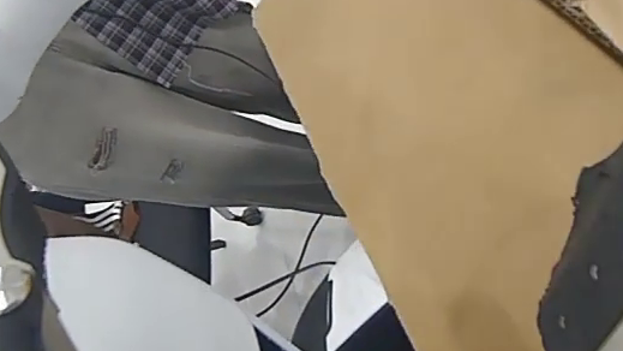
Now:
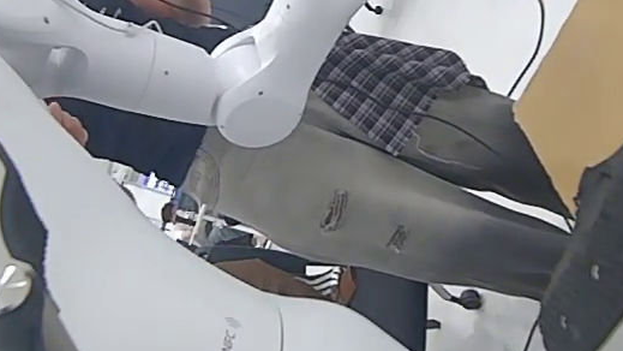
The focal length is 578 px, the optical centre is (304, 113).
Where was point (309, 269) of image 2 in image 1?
[88, 208]
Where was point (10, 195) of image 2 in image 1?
on the gripper
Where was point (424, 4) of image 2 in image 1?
out of view
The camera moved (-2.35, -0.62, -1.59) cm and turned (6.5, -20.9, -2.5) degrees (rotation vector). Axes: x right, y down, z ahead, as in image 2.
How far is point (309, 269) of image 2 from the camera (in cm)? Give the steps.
Match in image 1: (88, 208)
Lens distortion: small
Without the rotation = (88, 208) rotated by (-6.5, 20.9, 2.5) degrees = (301, 264)
Disparity in x = 301 − 309 = -8 px, too small to triangulate
Depth by eye ≈ 153.0 cm
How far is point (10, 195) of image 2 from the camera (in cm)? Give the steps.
Match in image 1: it moves with the camera, so can't triangulate
Depth by eye ≈ 9.9 cm
